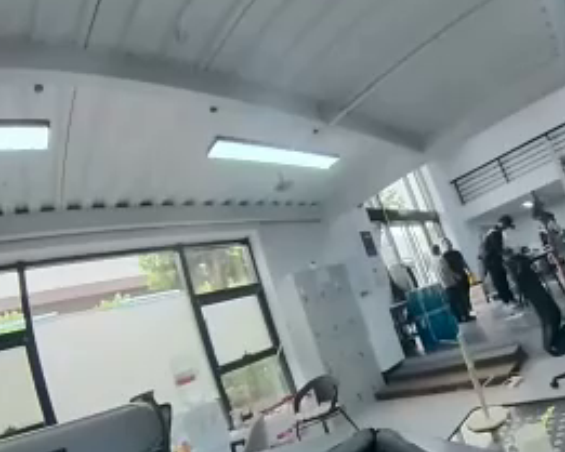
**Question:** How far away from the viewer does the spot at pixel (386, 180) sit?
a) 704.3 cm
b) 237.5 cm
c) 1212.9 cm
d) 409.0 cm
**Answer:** d) 409.0 cm

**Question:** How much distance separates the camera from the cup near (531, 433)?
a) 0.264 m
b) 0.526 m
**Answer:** b) 0.526 m

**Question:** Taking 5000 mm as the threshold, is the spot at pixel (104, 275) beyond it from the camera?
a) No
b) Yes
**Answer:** a) No

